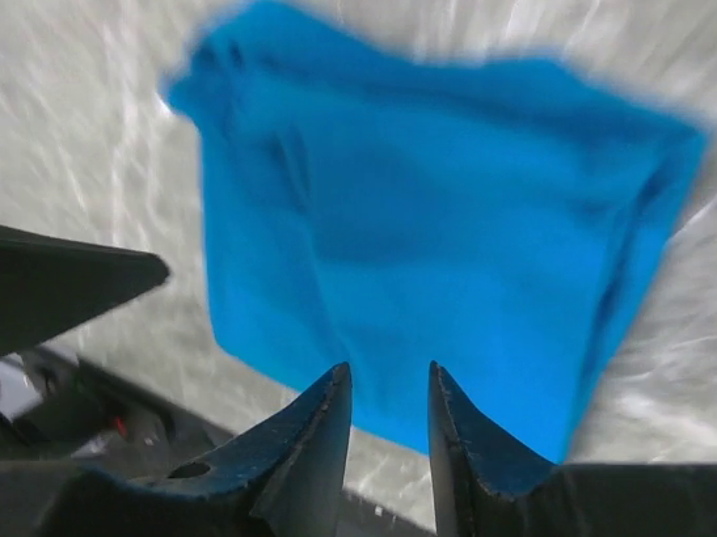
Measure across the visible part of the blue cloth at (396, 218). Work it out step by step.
Actual size ≈ 22.3 cm
Endpoints: (200, 137), (633, 317)
Size in pixels = sqrt((633 - 200)^2 + (317 - 137)^2) = 469 px
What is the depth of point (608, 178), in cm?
17.4
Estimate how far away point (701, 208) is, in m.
0.20
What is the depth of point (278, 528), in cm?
6.9
